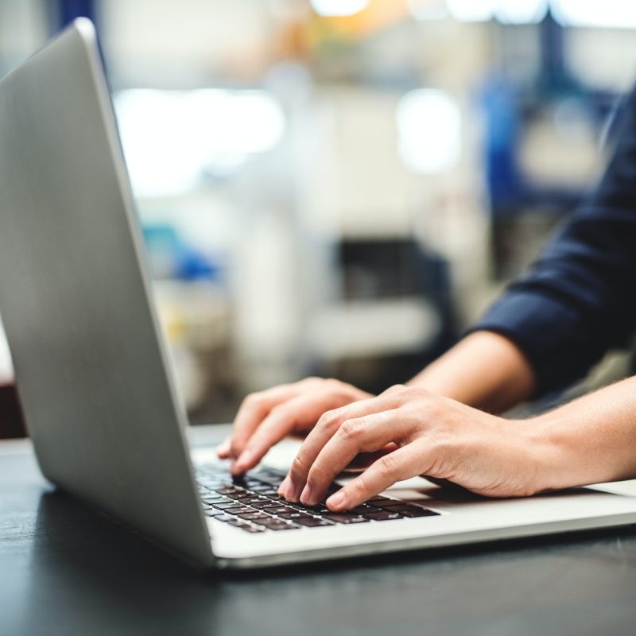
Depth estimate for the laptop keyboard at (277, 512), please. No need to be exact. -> 28 in.
